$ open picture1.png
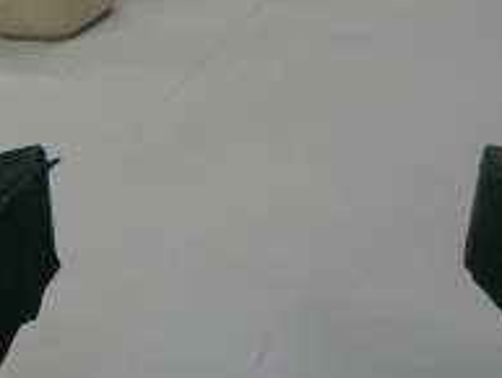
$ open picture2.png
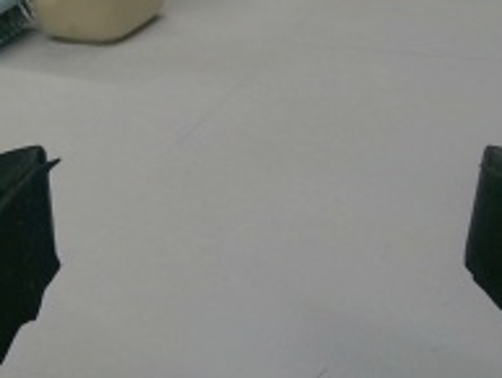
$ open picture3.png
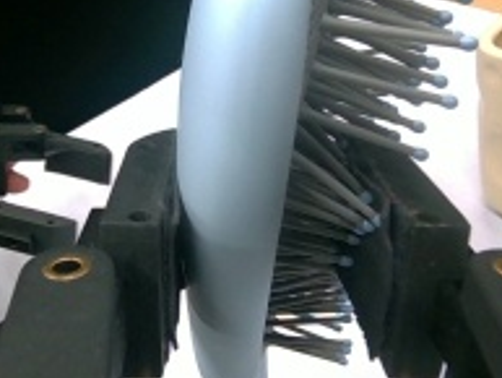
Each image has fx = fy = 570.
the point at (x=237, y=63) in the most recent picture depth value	68 millimeters.
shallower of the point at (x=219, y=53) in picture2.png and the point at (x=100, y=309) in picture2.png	The point at (x=100, y=309) in picture2.png.
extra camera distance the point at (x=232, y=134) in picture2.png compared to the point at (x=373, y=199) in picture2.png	50 millimeters.
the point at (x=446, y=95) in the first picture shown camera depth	281 millimeters.
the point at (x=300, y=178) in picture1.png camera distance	237 millimeters.
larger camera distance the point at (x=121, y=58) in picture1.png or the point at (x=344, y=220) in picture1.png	The point at (x=121, y=58) in picture1.png.
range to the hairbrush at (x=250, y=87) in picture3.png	69 millimeters.
